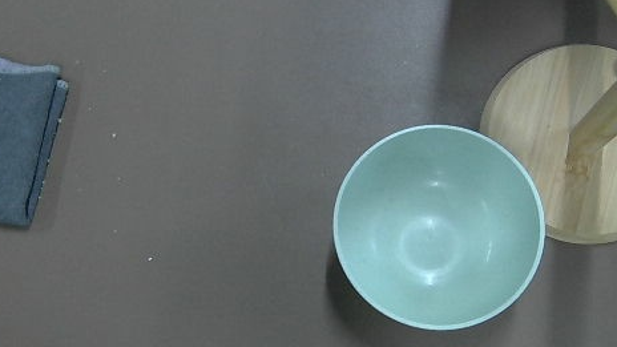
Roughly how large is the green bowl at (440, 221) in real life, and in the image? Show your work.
Actual size ≈ 13.4 cm
Opposite edges: (334, 227), (544, 227)
Apparent size = 544 − 334 = 210 px
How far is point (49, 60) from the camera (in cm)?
48.9
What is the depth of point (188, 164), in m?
0.469
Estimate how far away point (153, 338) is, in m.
0.445
